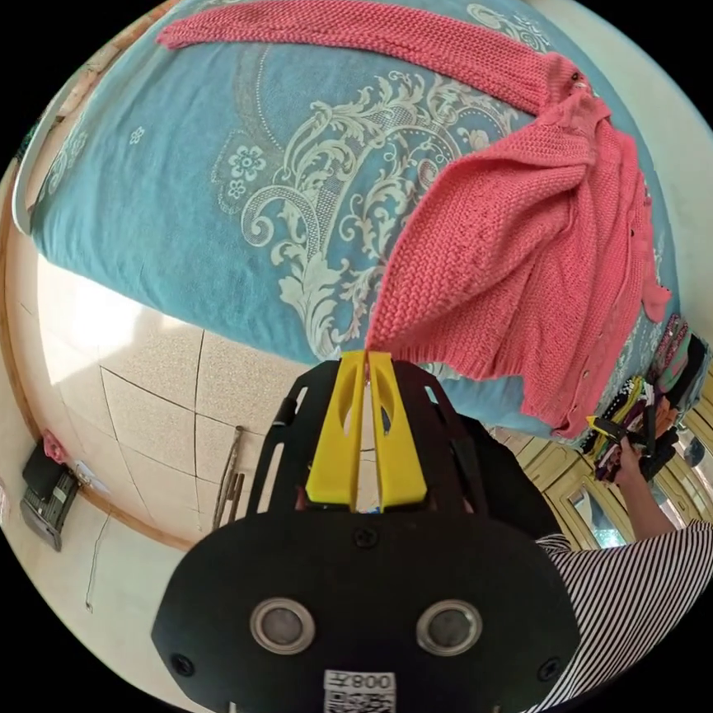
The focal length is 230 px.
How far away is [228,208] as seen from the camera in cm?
19.4

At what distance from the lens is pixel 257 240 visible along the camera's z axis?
0.215m

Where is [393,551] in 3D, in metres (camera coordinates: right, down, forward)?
(0.008, 0.046, 0.042)

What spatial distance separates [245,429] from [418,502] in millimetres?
1214

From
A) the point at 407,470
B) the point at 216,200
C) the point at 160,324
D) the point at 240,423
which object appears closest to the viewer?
the point at 407,470

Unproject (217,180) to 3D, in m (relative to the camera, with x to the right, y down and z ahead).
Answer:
(-0.149, -0.185, 0.176)

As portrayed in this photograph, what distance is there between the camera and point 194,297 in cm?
23.0

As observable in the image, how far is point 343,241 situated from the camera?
0.230m

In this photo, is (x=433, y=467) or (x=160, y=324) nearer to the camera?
(x=433, y=467)

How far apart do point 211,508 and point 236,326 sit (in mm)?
2059

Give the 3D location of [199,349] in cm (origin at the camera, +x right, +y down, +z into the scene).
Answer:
(-64.7, -3.3, 82.5)

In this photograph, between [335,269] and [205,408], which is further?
[205,408]

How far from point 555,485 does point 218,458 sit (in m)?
2.339

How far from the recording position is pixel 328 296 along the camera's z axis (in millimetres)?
254

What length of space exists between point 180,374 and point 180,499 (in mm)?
1381

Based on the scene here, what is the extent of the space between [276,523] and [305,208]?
25.5 centimetres

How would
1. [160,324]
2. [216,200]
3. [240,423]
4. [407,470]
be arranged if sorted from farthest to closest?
[240,423] > [160,324] > [216,200] > [407,470]

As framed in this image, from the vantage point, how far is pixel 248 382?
93.5cm

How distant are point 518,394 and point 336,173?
45.1 centimetres

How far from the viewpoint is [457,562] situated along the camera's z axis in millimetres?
38

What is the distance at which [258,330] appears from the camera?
26.0cm

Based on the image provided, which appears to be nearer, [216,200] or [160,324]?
[216,200]

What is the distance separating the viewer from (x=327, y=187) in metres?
0.202
